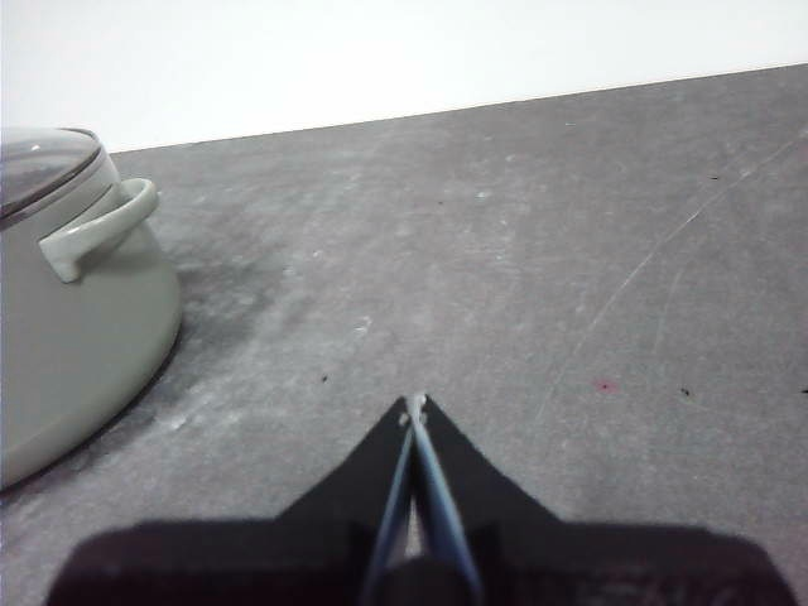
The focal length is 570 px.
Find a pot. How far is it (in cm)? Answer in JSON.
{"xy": [91, 287], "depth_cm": 29.8}
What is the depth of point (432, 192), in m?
0.54
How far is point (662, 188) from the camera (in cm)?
45.8
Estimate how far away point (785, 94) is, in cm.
57.5
